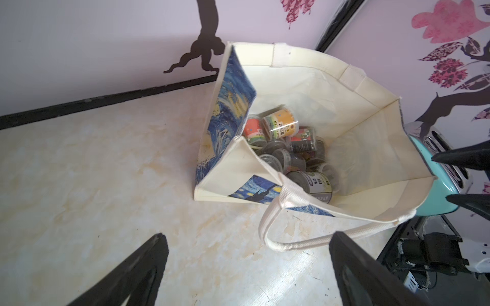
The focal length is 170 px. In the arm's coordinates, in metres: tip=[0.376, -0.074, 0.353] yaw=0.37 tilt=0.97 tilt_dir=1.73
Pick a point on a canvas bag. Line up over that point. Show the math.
Canvas bag: at (269, 75)
Going straight down, the gripper lands at: (201, 241)
Gap right in the picture ≈ 0.072 m
Gap up in the picture ≈ 0.246 m
Picture right, in the arm's axes = (cos(yaw), sin(yaw)) = (cos(0.37), sin(0.37)) = (0.932, 0.362)
Picture up, in the arm's axes = (-sin(yaw), cos(yaw)) = (-0.362, 0.932)
Move = gap right × picture right + gap up × picture up = 0.072 × (0.932, 0.362) + 0.246 × (-0.362, 0.932) = (-0.022, 0.255) m
Goal = tip + move = (0.376, -0.074) + (-0.022, 0.255) = (0.354, 0.181) m
Length of the move = √((-0.022)² + 0.255²) = 0.256 m
Lined up before the move (within 0.02 m)? 0.256 ≥ 0.02, so no
